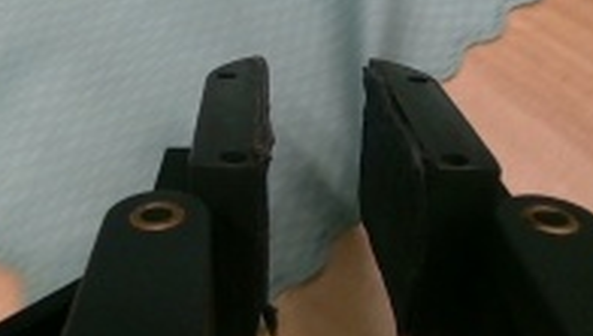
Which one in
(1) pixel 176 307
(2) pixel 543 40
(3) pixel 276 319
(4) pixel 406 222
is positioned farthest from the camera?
(2) pixel 543 40

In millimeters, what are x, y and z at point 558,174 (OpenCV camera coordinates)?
(48, 1, 125)

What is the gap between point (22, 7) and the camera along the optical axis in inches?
5.11

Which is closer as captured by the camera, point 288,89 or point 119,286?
point 119,286

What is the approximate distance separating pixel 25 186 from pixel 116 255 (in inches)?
2.42

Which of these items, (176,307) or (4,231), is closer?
(176,307)

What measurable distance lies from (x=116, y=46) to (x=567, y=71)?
3.56 inches

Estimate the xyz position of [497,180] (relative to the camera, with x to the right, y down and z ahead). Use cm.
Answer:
(2.2, 0.1, 7.5)

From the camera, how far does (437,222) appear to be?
3.00 inches

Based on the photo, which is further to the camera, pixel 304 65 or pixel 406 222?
pixel 304 65

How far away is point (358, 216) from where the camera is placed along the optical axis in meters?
0.12

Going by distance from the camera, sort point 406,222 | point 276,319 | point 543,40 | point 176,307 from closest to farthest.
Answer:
1. point 176,307
2. point 406,222
3. point 276,319
4. point 543,40

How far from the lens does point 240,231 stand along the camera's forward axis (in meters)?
0.08

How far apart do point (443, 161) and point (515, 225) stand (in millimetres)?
10

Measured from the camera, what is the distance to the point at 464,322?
8.1cm

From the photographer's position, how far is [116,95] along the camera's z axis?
12.5cm

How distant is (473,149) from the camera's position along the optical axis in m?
0.08

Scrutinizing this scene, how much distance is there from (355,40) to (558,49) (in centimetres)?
4.2

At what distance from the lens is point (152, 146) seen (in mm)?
122

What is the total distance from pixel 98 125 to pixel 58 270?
0.03 meters

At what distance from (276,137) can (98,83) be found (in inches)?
1.44

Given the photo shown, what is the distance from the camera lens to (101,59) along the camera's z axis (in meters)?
0.13

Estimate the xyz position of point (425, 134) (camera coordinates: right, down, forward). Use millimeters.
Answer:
(16, -4, 81)
